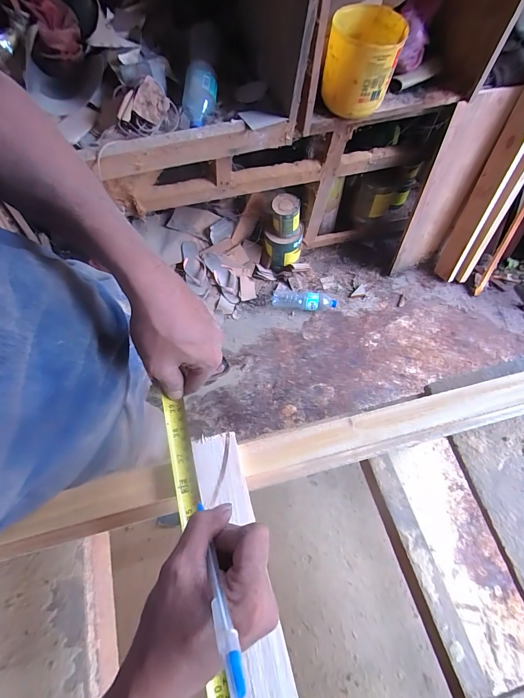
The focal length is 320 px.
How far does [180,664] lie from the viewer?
19.0cm

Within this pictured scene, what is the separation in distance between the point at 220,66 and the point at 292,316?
2.921 feet

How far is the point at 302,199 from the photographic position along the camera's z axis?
131.4 centimetres

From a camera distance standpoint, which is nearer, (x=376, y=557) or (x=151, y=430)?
(x=151, y=430)

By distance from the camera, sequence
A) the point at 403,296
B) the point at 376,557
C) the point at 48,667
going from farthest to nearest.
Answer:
the point at 403,296
the point at 376,557
the point at 48,667

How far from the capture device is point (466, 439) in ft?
1.51

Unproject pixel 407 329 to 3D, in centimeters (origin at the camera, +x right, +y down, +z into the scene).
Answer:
(65.9, -8.6, 145.1)

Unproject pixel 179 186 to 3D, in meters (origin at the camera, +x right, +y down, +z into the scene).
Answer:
(-0.277, -0.548, 1.083)

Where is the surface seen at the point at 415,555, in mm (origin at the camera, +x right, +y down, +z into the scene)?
(197, 265, 411)

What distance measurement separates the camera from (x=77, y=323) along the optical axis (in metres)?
0.27

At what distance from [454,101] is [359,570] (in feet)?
4.82

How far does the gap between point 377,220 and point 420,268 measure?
0.33 meters

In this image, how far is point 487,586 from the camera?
1.06 metres

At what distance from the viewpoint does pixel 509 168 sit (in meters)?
1.22

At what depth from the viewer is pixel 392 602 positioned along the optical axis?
1029 mm

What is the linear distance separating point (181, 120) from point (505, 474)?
102.5cm

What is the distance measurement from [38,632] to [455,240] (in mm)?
1837

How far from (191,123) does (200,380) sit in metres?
0.75

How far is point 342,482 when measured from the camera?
46.91 inches

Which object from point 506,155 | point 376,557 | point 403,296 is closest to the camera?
point 376,557

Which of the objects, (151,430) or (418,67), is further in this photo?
(418,67)

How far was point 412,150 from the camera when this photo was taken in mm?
1148

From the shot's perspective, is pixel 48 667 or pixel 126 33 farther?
pixel 126 33
